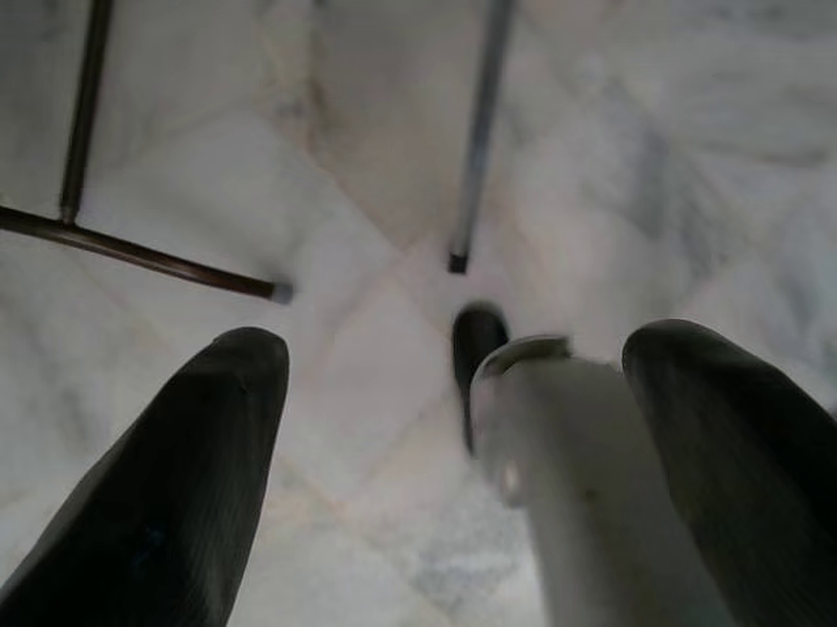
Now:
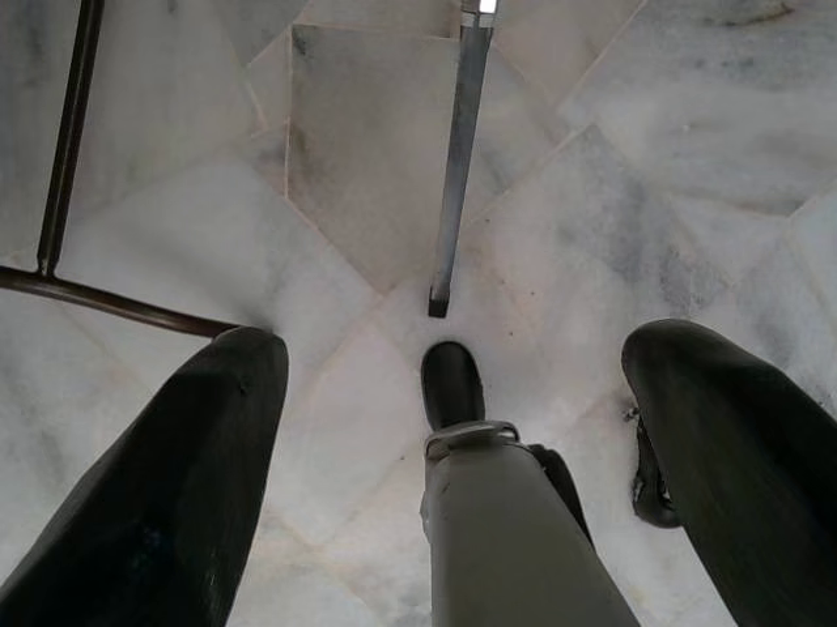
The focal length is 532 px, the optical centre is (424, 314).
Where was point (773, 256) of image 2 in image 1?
[796, 211]
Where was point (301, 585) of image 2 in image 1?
[321, 542]
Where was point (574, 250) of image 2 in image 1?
[595, 205]
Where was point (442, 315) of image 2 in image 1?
[462, 271]
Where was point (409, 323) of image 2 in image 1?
[429, 279]
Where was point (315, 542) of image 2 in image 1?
[336, 499]
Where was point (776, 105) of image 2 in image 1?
[802, 56]
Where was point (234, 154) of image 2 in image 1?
[252, 109]
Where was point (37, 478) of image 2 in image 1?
[58, 435]
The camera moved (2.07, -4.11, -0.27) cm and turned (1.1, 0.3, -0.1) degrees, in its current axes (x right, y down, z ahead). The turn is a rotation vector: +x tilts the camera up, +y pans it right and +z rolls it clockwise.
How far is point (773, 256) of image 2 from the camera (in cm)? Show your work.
Same point in image 1: (796, 211)
Lens distortion: small
Corrected for the turn = (796, 211) rotated by (-1.1, -0.3, 0.1) degrees = (791, 223)
Shift in y = 223 - 256 = -33 px
Pixels from centre = 223 - 314 = -91 px
Depth = (focal length × move down - pixels from centre × move ahead) / shift = (532 × (-4.11) - (-91) × (-0.27)) / (-33) = (-2186.52 - 24.57) / (-33) = -2211.09 / (-33) = 67.0 cm
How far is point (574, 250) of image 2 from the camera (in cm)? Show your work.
Same point in image 1: (595, 205)
Lens distortion: small
Corrected for the turn = (595, 205) rotated by (-1.1, -0.3, 0.1) degrees = (591, 216)
Shift in y = 216 - 250 = -34 px
Pixels from centre = 216 - 314 = -98 px
Depth = (focal length × move down - pixels from centre × move ahead) / shift = (532 × (-4.11) - (-98) × (-0.27)) / (-34) = (-2186.52 - 26.46) / (-34) = -2212.98 / (-34) = 65.1 cm
